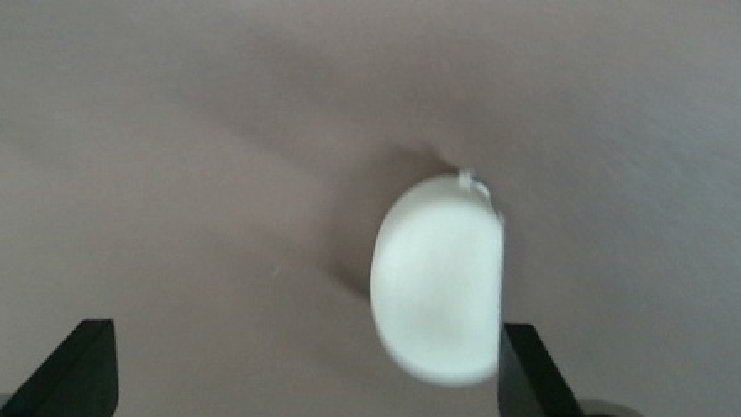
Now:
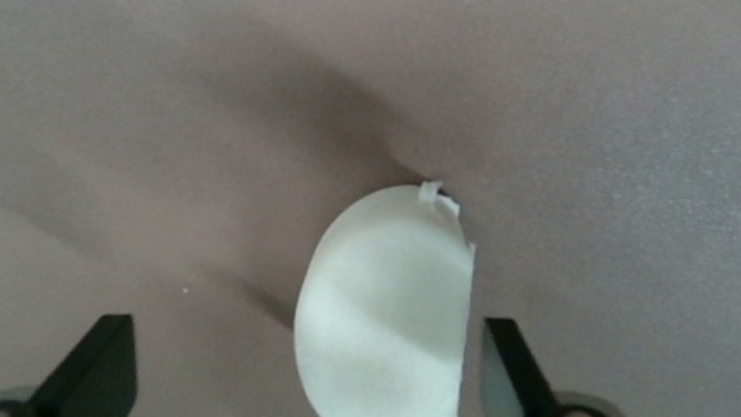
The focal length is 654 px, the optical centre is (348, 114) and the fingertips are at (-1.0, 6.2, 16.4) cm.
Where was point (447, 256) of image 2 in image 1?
[483, 230]
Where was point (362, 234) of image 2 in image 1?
[412, 211]
